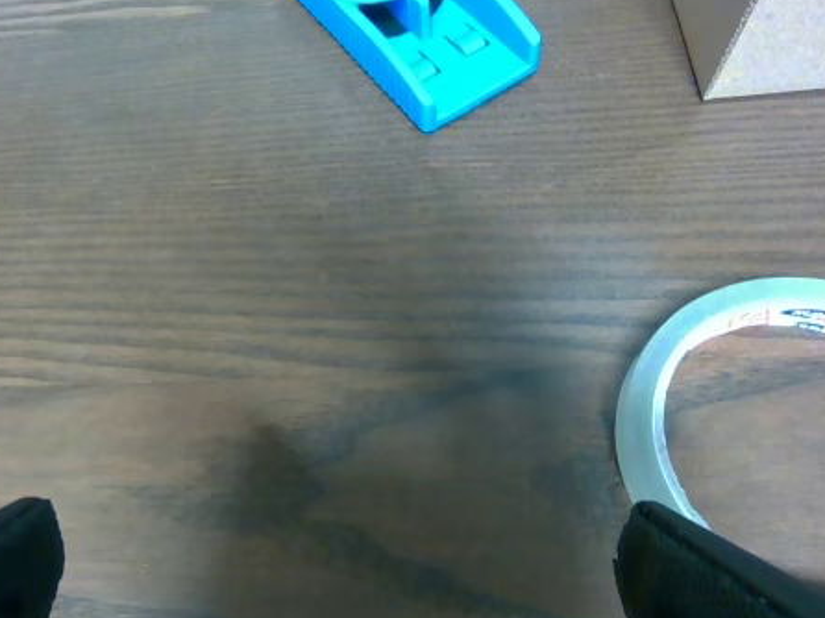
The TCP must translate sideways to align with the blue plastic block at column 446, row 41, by 43 millimeters to the right.
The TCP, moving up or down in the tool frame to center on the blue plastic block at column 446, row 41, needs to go 67 millimeters up.
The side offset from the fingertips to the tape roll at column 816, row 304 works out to 134 millimeters to the right.
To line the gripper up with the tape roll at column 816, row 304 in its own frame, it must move 4 millimeters up.
